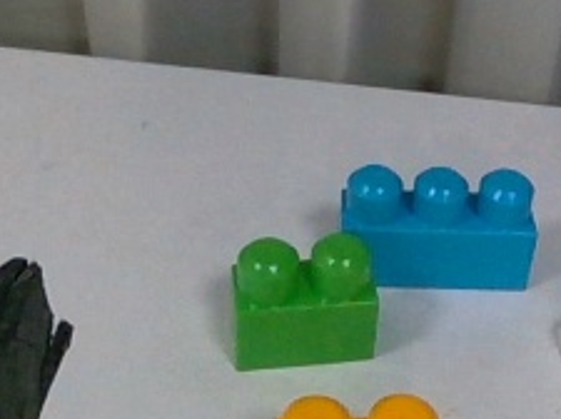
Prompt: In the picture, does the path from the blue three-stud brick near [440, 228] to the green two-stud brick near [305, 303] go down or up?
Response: down

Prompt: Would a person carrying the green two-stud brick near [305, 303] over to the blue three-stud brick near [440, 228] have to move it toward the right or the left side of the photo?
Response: right

